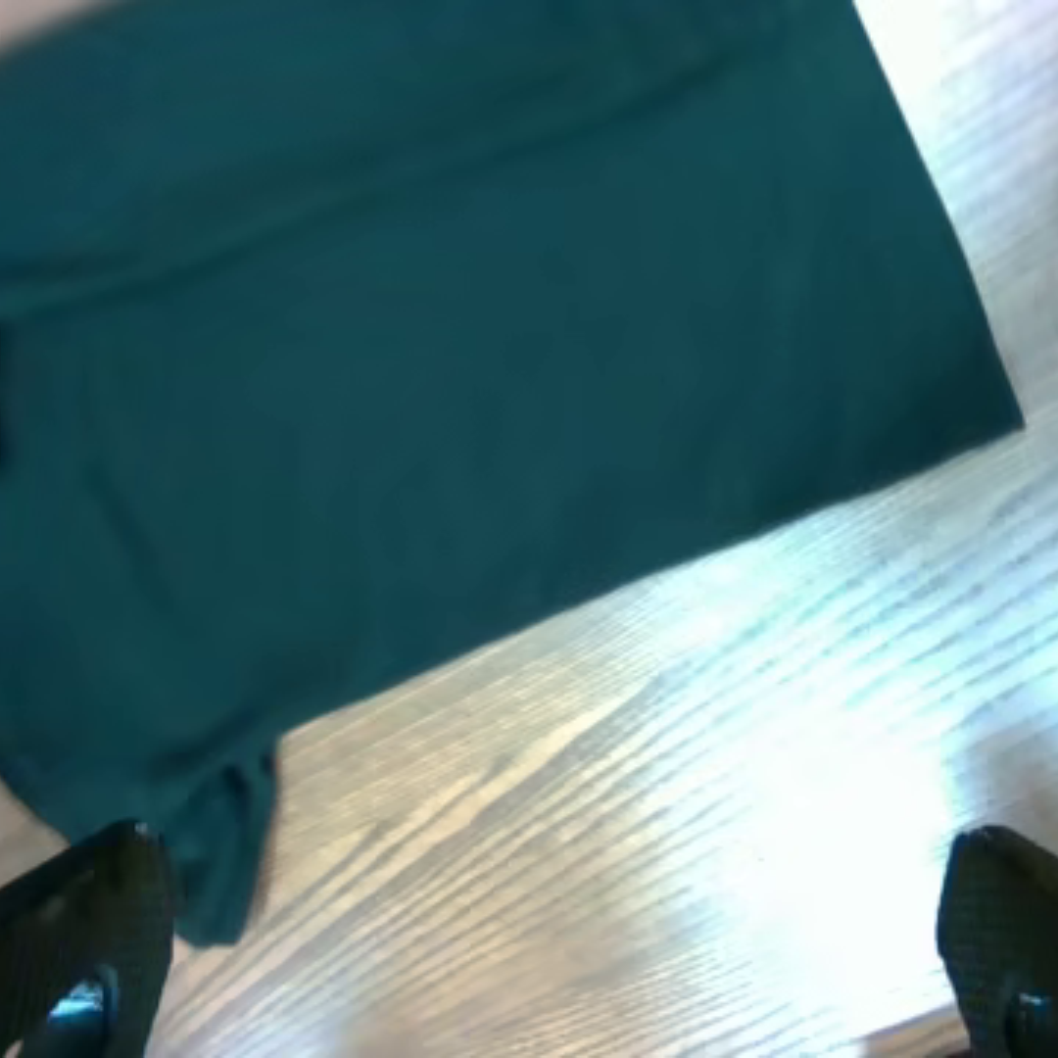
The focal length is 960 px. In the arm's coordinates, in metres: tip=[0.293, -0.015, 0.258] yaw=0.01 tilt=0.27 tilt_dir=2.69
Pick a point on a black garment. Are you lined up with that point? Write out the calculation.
Black garment: pixel (345, 318)
Spot straight below the gripper: (744, 398)
Offset right in the picture ≈ -0.162 m
Offset up in the picture ≈ 0.024 m
Picture right, in the arm's axes = (cos(yaw), sin(yaw)) = (cos(0.01), sin(0.01)) = (1.000, 0.010)
Picture up, in the arm's axes = (-sin(yaw), cos(yaw)) = (-0.010, 1.000)
Move = offset right × picture right + offset up × picture up = -0.162 × (1.000, 0.010) + 0.024 × (-0.010, 1.000) = (-0.162, 0.022) m
New position = tip + move = (0.293, -0.015) + (-0.162, 0.022) = (0.131, 0.007) m
Length of the move = √((-0.162)² + 0.022²) = 0.163 m
Lined up (within 0.02 m)? 0.163 ≥ 0.02, so no
